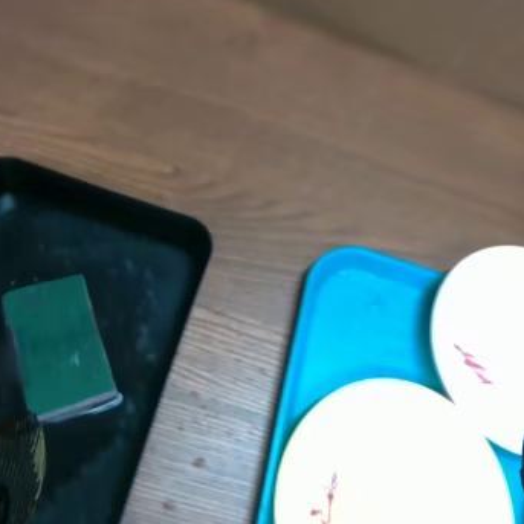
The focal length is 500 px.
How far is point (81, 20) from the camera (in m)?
0.492
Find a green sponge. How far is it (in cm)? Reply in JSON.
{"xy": [63, 362], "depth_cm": 33.2}
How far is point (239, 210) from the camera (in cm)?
45.1
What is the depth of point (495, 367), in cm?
44.6
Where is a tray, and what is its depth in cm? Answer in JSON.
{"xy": [368, 291], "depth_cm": 44.7}
